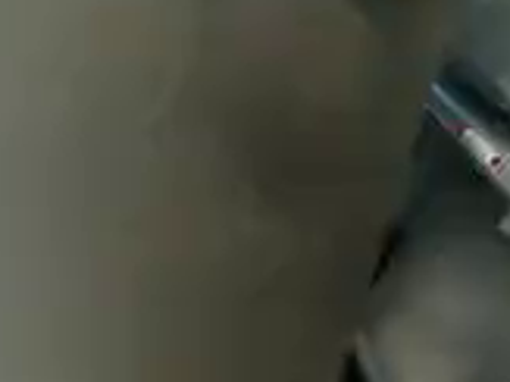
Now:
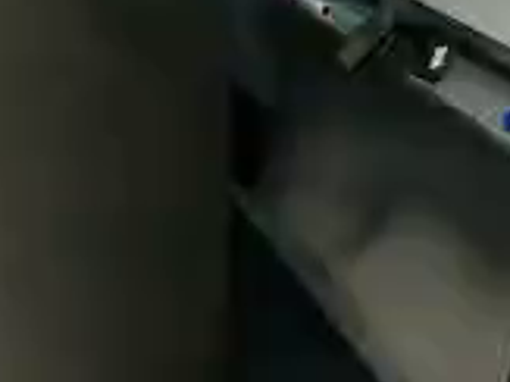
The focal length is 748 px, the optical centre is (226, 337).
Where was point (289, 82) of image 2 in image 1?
[430, 213]
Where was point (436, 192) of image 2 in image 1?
out of view
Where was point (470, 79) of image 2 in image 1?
out of view
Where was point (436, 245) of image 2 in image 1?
out of view
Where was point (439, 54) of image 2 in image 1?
out of view
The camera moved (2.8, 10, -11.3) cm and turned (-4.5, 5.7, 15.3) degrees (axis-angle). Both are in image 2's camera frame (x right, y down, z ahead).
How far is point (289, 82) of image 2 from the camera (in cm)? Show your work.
Same point in image 1: (430, 213)
Lens distortion: small
Corrected for the turn = (430, 213) rotated by (4.5, -5.7, -15.3) degrees = (308, 115)
Parallax in y = 115 - 82 = 33 px
Pixels from centre = 115 - 337 = -222 px
Depth = (focal length * move down - pixels from centre * move ahead) / parallax = (748 * 10 - (-222) * (-11.3)) / 33 = (7480 - 2508.6) / 33 = 4971.4 / 33 = 150.6 cm
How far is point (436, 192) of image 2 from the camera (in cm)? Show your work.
Same point in image 1: out of view, so can't triangulate
Estimated depth ≈ 113.7 cm
